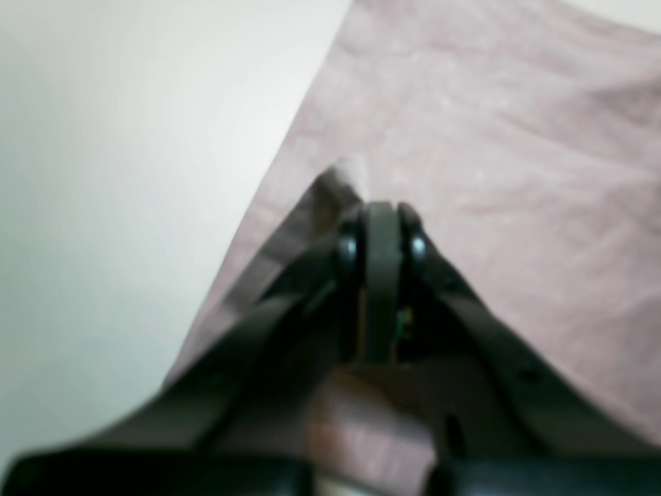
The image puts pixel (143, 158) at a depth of 0.23 m.
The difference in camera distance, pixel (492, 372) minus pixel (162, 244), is -0.15 m.
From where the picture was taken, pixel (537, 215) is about 0.23 m away.
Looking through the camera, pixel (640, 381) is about 0.21 m away.
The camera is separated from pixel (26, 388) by 0.19 m.
